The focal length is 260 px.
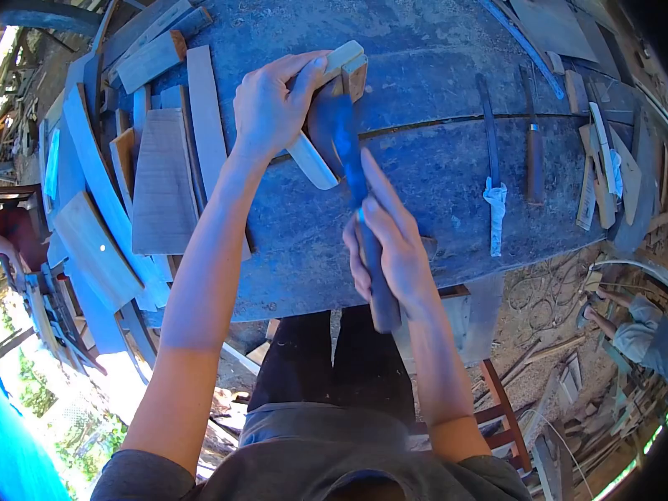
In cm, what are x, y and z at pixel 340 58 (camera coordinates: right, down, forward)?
(1.1, -19.2, 20.4)

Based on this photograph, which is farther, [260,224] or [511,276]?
[511,276]

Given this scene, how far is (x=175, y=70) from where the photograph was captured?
32.5 cm

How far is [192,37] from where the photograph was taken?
29.6 centimetres

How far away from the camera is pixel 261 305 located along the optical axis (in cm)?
45.8

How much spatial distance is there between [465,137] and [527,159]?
0.435ft

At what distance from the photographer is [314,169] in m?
0.244

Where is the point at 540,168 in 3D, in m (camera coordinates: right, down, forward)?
(0.348, -0.134, 0.307)

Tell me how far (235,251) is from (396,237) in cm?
15.2

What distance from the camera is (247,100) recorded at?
0.651 ft

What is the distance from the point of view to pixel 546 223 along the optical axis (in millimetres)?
364

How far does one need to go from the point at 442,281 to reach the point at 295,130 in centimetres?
34.3

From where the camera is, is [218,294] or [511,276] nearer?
[218,294]

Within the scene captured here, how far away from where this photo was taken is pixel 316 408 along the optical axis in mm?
379

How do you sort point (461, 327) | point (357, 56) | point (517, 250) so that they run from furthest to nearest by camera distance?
point (461, 327)
point (517, 250)
point (357, 56)

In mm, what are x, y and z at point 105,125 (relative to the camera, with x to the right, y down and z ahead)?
(-503, -287, 348)

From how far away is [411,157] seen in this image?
1.173 feet

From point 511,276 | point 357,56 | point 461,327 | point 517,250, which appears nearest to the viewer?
point 357,56

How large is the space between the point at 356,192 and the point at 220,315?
18.3cm

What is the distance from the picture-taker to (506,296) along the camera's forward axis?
3.665ft

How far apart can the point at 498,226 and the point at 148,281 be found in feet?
2.197

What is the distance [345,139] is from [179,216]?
0.267m

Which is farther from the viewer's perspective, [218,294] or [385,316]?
[385,316]
